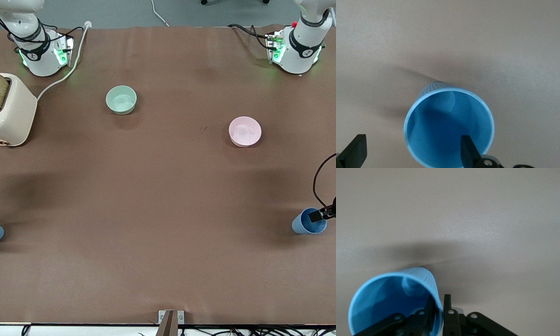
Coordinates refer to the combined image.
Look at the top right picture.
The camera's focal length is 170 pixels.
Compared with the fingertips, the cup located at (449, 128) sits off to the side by 4.5 centimeters to the right.
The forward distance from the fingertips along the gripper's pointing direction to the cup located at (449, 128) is 6.7 centimeters.
